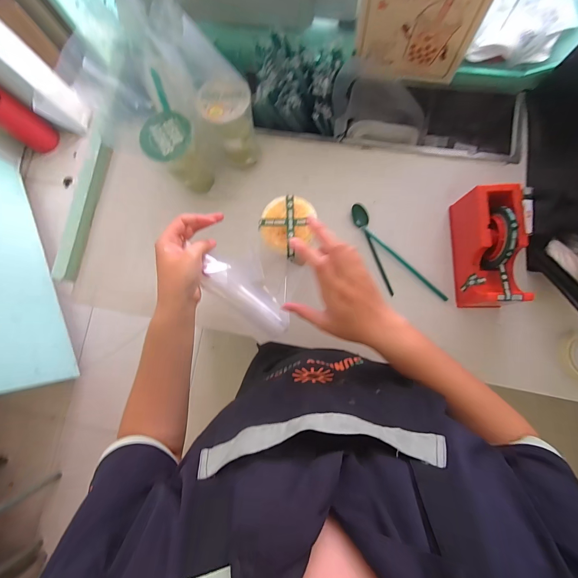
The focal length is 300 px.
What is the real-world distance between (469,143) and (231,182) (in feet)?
2.072

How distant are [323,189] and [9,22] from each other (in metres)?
1.664

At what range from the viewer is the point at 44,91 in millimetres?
1354

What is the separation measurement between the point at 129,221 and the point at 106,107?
0.783 feet

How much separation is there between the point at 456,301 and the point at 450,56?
18.50 inches

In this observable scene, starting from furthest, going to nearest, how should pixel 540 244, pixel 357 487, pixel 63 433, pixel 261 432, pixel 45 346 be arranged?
pixel 63 433 > pixel 45 346 > pixel 540 244 > pixel 261 432 > pixel 357 487

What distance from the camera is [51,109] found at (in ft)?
4.565

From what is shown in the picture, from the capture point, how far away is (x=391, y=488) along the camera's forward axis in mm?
223

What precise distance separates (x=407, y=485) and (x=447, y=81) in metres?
0.742

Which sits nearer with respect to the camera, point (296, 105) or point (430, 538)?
point (430, 538)

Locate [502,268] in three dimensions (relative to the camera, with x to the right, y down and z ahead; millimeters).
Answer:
(353, -33, 490)

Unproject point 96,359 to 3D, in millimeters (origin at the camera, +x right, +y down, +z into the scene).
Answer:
(-1003, 367, 1539)

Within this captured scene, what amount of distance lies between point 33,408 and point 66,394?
0.514 feet

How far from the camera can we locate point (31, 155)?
1622mm

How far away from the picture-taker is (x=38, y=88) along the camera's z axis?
133.9 cm

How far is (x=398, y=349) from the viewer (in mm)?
348

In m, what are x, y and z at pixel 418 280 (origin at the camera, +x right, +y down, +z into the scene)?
(0.252, -0.016, 0.574)

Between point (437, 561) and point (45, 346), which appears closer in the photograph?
point (437, 561)

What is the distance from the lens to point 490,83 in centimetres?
63.8

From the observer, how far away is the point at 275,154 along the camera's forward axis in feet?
2.114

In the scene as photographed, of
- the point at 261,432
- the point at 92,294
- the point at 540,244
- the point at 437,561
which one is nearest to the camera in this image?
the point at 437,561

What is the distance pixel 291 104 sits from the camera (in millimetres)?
587

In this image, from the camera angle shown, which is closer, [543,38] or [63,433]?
[543,38]
